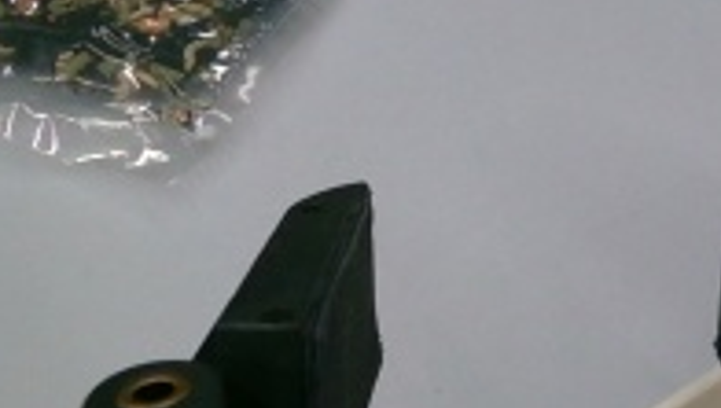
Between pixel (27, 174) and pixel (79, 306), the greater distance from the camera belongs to pixel (27, 174).
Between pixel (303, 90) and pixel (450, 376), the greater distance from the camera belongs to pixel (303, 90).
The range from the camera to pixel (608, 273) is 25.5 centimeters.
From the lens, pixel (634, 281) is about 25.2 centimeters away.
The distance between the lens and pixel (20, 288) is 27.7 centimeters.
